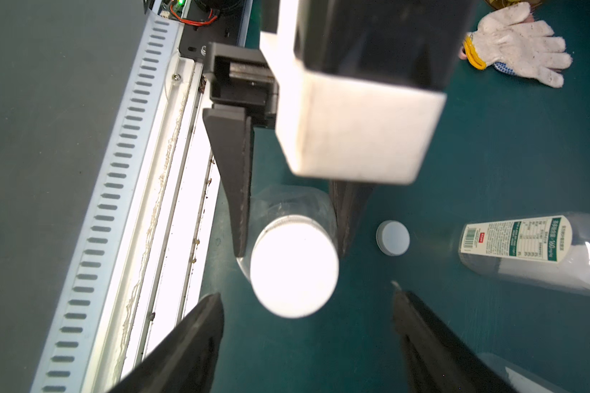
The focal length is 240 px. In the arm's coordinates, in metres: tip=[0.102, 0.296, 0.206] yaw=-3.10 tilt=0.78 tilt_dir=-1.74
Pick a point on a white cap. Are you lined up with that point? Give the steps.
White cap: at (293, 271)
Where the gripper would land if it went straight down: (301, 304)
Gap right in the picture ≈ -0.003 m
Gap up in the picture ≈ 0.013 m
Picture right, in the arm's axes = (cos(yaw), sin(yaw)) = (cos(-3.10), sin(-3.10)) = (-0.999, -0.042)
Picture up, in the arm's axes = (-sin(yaw), cos(yaw)) = (0.042, -0.999)
Move = gap right × picture right + gap up × picture up = -0.003 × (-0.999, -0.042) + 0.013 × (0.042, -0.999) = (0.004, -0.013) m
New position = tip + move = (0.102, 0.296) + (0.004, -0.013) = (0.106, 0.283) m
Distance to move = √(0.004² + (-0.013)²) = 0.014 m
Lined up (within 0.02 m)? 0.014 < 0.02, so yes
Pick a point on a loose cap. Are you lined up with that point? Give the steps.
Loose cap: at (392, 237)
Where the gripper would land if it went straight down: (301, 304)
Gap right in the picture ≈ 0.151 m
Gap up in the picture ≈ 0.037 m
Picture right, in the arm's axes = (cos(yaw), sin(yaw)) = (cos(-3.10), sin(-3.10)) = (-0.999, -0.042)
Picture up, in the arm's axes = (-sin(yaw), cos(yaw)) = (0.042, -0.999)
Move = gap right × picture right + gap up × picture up = 0.151 × (-0.999, -0.042) + 0.037 × (0.042, -0.999) = (-0.149, -0.043) m
New position = tip + move = (0.102, 0.296) + (-0.149, -0.043) = (-0.047, 0.253) m
Distance to move = √((-0.149)² + (-0.043)²) = 0.155 m
Lined up (within 0.02 m)? 0.155 ≥ 0.02, so no
